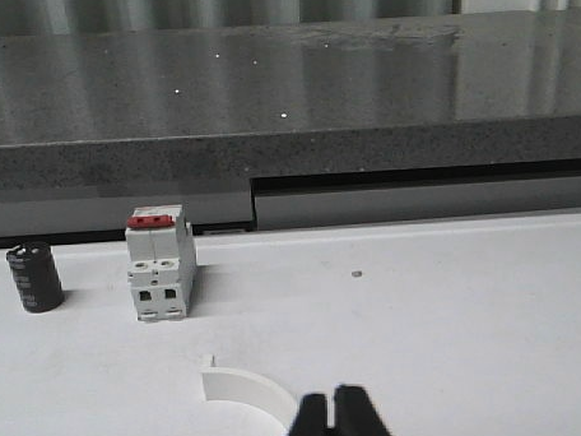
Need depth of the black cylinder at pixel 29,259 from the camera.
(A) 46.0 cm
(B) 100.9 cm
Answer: A
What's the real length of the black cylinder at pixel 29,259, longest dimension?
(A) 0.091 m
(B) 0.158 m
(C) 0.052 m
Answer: C
